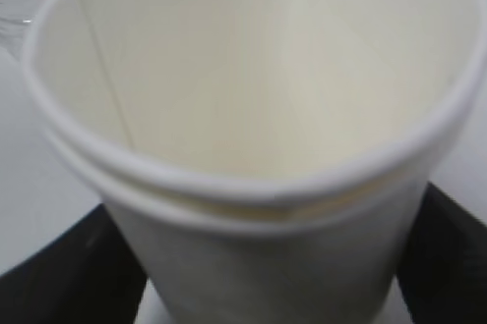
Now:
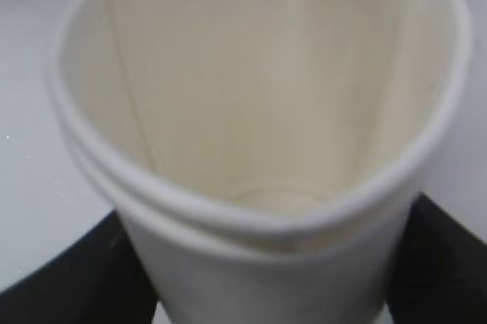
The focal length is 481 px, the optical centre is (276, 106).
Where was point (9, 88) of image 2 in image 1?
out of view
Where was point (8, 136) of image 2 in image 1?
out of view
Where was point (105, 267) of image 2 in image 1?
on the gripper
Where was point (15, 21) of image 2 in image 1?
out of view
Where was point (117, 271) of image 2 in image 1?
on the gripper
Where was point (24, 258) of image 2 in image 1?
out of view
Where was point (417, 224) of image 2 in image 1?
on the gripper
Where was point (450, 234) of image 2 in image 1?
on the gripper
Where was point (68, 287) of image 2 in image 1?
on the gripper
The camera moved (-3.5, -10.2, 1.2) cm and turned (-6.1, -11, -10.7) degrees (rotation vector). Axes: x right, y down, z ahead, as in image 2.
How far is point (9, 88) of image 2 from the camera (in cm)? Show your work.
Same point in image 1: out of view, so can't triangulate
Estimated depth: about 27.6 cm
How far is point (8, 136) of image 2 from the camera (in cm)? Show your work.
Same point in image 1: out of view, so can't triangulate
Estimated depth: about 25.0 cm
